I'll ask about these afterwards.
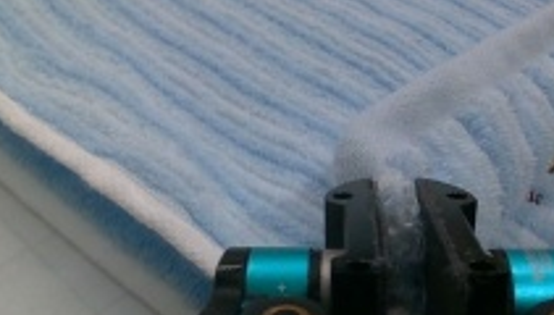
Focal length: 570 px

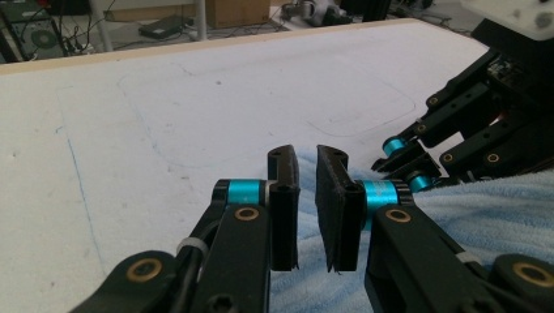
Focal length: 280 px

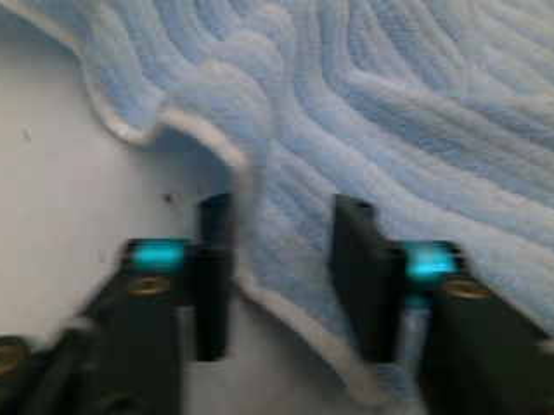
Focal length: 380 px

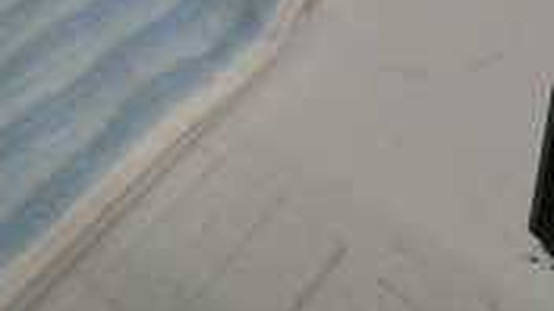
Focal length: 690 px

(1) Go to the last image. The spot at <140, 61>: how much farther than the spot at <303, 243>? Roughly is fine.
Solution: 28 mm
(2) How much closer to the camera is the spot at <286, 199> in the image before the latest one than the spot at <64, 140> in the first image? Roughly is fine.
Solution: 44 mm
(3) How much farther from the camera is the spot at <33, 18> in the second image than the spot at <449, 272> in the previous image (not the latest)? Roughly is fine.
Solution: 1084 mm
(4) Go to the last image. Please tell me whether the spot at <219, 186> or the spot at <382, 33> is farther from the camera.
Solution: the spot at <382, 33>
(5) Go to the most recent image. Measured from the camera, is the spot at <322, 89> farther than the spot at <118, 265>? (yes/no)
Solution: yes
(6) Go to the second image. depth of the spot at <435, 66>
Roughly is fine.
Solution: 448 mm
